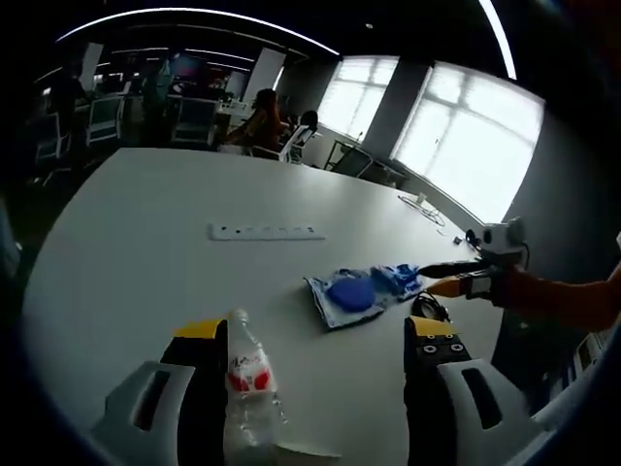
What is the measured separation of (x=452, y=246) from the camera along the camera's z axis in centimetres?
98.9

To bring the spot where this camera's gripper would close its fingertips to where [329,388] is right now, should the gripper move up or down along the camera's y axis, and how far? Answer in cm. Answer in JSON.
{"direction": "down", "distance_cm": 16.8}

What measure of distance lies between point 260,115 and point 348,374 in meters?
2.11

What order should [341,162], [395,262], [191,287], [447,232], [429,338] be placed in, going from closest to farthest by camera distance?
1. [429,338]
2. [191,287]
3. [395,262]
4. [447,232]
5. [341,162]

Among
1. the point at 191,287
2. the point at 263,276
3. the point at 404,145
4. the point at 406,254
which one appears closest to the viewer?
the point at 191,287

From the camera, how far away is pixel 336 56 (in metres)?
3.41

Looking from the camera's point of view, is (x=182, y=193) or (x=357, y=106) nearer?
(x=182, y=193)

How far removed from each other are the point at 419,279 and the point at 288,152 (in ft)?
7.04

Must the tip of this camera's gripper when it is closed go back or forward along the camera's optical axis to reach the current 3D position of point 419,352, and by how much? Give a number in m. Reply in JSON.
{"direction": "back", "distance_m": 0.053}

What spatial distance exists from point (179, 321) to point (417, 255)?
737 mm

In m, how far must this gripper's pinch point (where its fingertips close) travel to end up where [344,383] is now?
0.21

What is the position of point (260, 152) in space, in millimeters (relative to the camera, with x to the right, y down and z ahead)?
(-564, -792, 1907)

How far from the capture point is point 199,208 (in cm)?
44.3

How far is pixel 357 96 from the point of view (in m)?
3.18

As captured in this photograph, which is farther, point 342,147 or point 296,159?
point 342,147

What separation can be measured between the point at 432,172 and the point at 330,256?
2407 millimetres

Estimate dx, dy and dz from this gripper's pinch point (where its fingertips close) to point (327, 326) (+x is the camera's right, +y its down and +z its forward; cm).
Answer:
(2.1, 10.9, 19.2)

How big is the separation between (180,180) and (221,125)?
2.41 m

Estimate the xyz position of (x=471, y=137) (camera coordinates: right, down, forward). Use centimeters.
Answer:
(184.8, -112.1, 172.3)

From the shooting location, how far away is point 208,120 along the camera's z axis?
1812 mm

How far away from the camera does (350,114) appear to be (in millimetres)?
3351

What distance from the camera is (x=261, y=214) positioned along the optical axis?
528 millimetres

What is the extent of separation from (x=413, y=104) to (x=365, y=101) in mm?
1090

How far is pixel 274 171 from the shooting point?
85.1cm

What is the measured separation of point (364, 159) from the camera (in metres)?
1.42

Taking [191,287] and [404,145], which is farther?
[404,145]

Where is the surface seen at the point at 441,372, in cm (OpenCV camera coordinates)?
(4.9, 5.5, 5.4)
